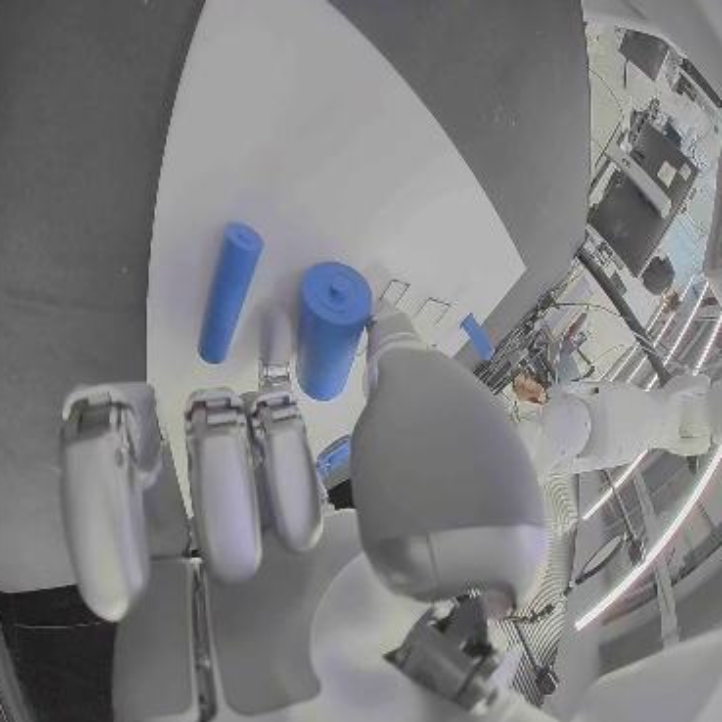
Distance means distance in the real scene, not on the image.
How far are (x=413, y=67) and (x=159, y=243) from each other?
0.357ft

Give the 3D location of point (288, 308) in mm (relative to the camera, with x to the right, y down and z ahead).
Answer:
(-35, -21, 126)

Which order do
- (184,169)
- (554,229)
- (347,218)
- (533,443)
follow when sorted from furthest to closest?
(533,443)
(554,229)
(347,218)
(184,169)

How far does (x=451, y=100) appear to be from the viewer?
0.315 feet

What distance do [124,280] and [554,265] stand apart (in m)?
0.570

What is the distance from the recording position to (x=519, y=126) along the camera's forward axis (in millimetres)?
127

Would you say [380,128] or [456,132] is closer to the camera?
[380,128]

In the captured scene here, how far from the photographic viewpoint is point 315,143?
0.262 feet

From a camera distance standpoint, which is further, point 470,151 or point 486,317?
point 486,317

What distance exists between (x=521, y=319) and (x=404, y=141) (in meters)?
0.585

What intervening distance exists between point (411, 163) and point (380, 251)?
0.040 meters

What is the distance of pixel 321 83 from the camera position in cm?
6.6

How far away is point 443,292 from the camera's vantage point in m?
0.206

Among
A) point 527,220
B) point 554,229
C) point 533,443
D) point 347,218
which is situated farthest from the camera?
point 533,443

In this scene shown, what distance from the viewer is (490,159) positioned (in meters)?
0.135

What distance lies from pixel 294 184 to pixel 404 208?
0.192 ft

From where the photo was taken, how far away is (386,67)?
72 millimetres

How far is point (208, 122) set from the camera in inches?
2.24

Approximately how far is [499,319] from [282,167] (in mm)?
418

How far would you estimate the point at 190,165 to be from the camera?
2.45 inches

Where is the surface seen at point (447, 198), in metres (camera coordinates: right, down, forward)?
(0.049, -0.072, 0.134)

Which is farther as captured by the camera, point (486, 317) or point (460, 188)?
point (486, 317)

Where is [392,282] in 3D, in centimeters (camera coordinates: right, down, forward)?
(1.9, -3.8, 15.7)
